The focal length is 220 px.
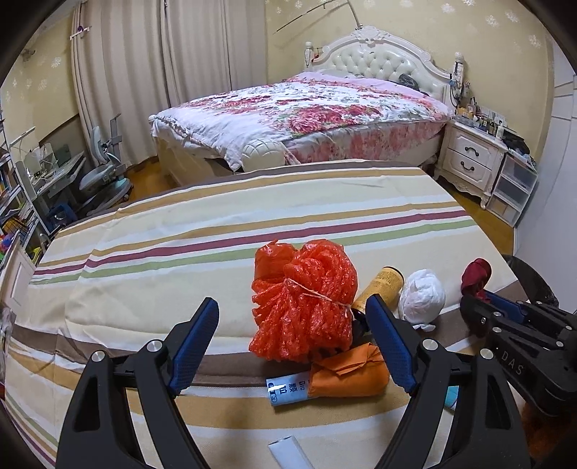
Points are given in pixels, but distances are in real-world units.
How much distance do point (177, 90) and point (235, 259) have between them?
2698 millimetres

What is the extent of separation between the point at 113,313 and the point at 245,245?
0.539 ft

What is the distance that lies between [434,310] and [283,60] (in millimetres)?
3430

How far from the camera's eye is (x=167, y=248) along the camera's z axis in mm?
226

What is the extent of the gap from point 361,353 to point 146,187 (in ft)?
7.400

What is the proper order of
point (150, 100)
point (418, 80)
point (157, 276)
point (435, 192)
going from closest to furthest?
1. point (157, 276)
2. point (435, 192)
3. point (418, 80)
4. point (150, 100)

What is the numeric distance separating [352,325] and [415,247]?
122 mm

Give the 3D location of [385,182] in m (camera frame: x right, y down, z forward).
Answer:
(0.138, -0.088, 0.295)

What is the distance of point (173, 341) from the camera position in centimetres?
7.4

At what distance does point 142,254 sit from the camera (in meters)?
0.221

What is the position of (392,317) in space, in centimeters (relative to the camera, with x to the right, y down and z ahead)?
(4.6, 3.4, 9.0)

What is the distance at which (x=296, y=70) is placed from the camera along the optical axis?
91.28 inches

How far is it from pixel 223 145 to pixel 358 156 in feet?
1.489

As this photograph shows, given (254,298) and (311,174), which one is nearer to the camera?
(254,298)

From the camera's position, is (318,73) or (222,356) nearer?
(222,356)

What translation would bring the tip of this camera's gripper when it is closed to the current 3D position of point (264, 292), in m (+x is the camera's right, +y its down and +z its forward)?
(-0.017, -0.003, 0.007)

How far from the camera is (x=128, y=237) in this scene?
0.244 metres

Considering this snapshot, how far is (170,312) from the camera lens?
6.64 inches

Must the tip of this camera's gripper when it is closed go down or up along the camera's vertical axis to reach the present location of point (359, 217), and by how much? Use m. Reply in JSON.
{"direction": "up", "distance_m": 0.063}

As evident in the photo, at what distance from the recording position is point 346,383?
4.35 inches

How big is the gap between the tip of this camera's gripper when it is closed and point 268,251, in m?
0.040

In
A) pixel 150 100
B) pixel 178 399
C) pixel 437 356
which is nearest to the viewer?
pixel 437 356

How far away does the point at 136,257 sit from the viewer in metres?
0.218

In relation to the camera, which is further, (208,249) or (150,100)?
(150,100)

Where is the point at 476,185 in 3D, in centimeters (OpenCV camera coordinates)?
(143.0, -43.9, 121.4)

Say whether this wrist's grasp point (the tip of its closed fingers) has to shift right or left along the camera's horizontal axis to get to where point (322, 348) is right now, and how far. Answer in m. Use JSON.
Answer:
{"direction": "right", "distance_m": 0.019}

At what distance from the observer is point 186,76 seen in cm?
179.2
